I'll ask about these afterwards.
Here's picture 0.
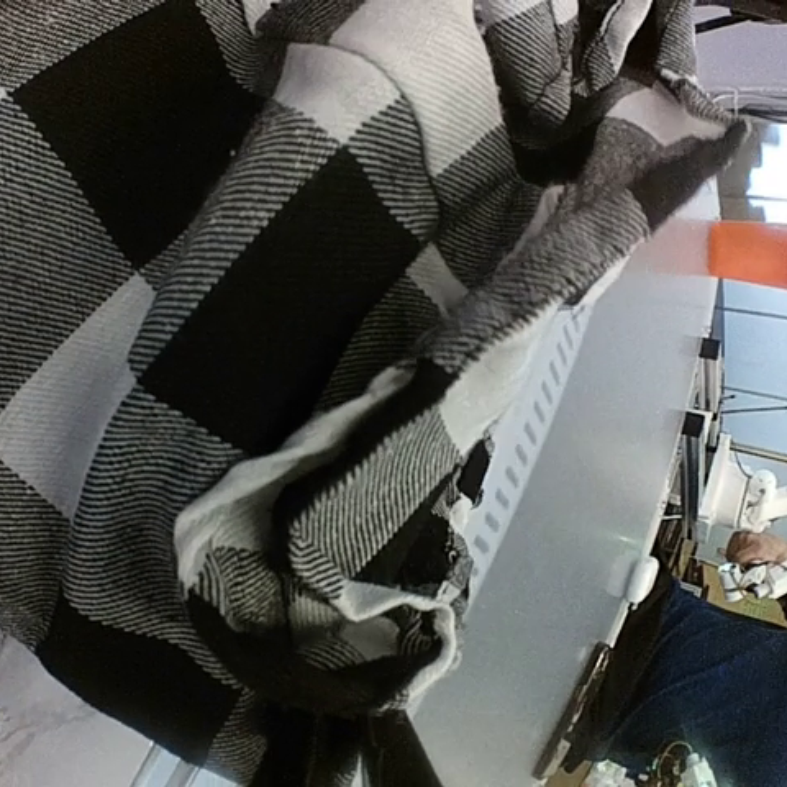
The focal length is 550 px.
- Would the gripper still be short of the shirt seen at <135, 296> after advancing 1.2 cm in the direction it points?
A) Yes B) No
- A)
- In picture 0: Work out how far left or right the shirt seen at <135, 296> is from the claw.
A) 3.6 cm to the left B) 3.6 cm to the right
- A)
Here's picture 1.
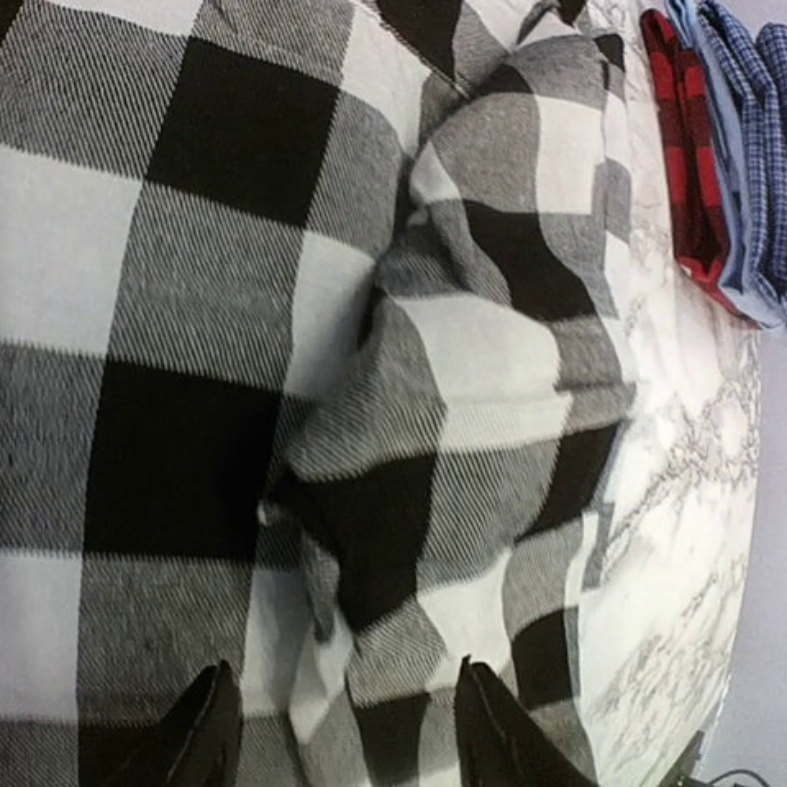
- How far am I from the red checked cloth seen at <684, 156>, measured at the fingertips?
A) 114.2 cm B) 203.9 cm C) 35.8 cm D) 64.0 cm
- C)
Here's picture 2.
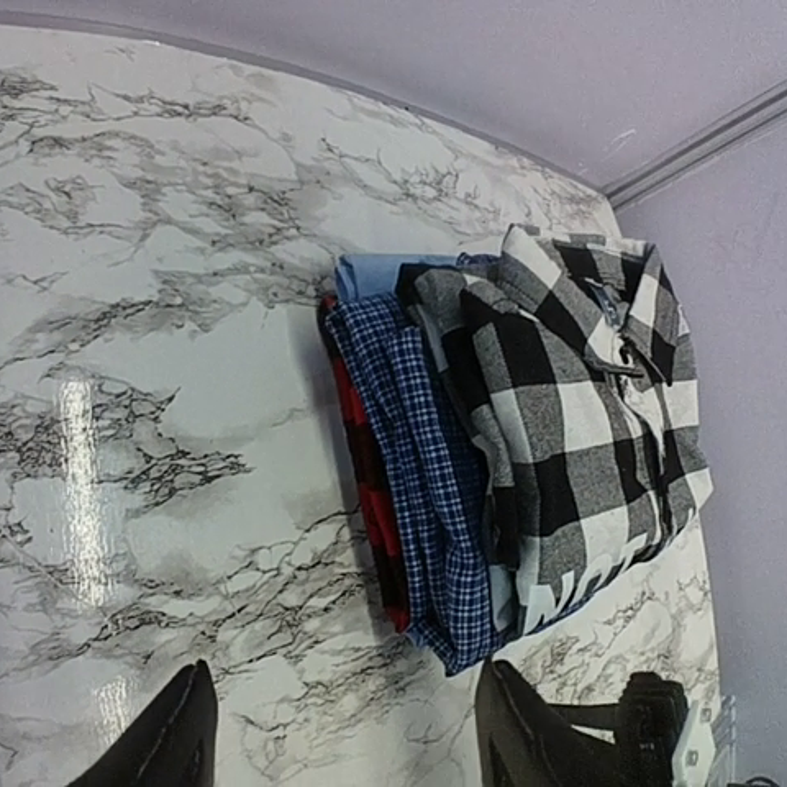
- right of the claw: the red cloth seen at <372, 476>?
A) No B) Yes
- B)
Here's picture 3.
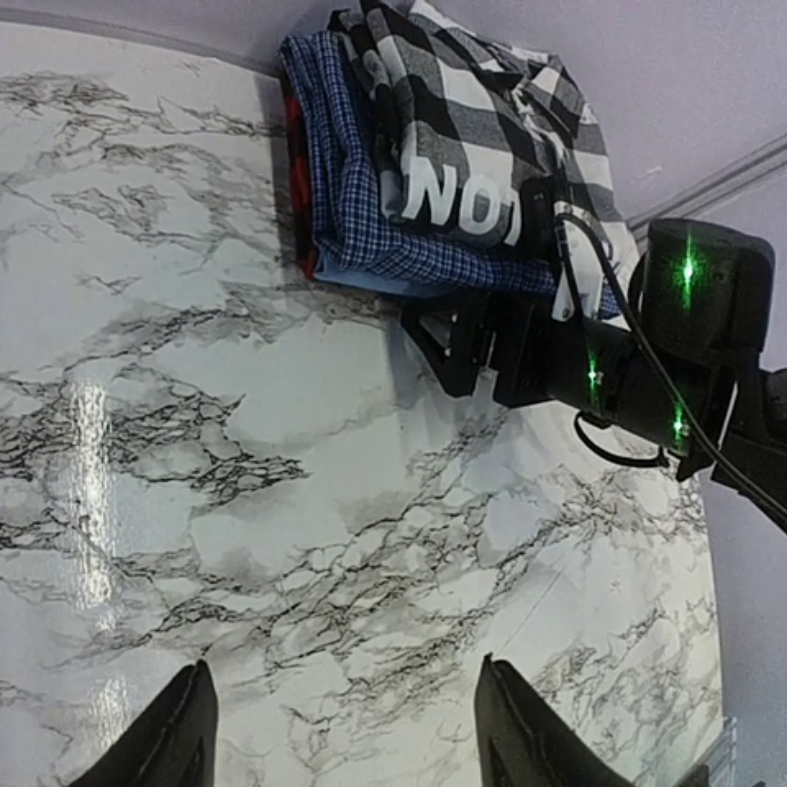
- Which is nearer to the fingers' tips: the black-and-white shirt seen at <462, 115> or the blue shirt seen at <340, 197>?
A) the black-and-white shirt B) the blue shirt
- B)
